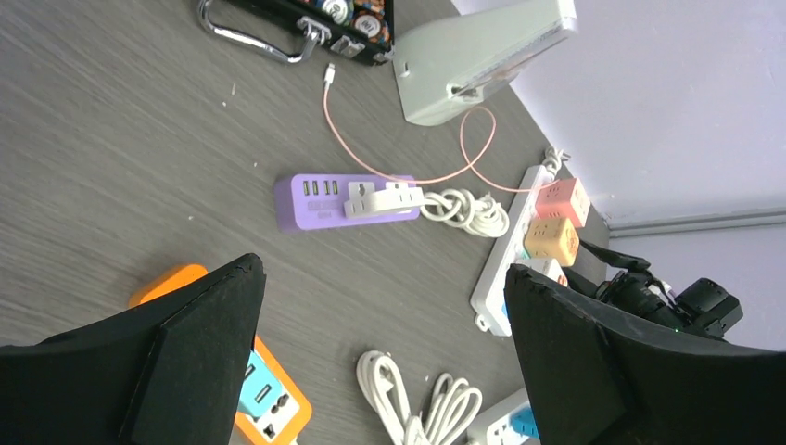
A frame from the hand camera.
> Would a 7 cm advance of the TCP along its approach vector fall short of the long white power strip at pixel 487,300?
Options: No | Yes
Yes
> Estimate how far the orange power strip at pixel 287,422 sits to the left or right of the gripper tips.
Options: 7.9 cm to the left | 7.9 cm to the right
7.9 cm to the left
> Which way, and how far, should the hand shift sideways to be centered on the long white power strip at pixel 487,300?
Options: 12.7 cm to the left | 12.7 cm to the right
12.7 cm to the right
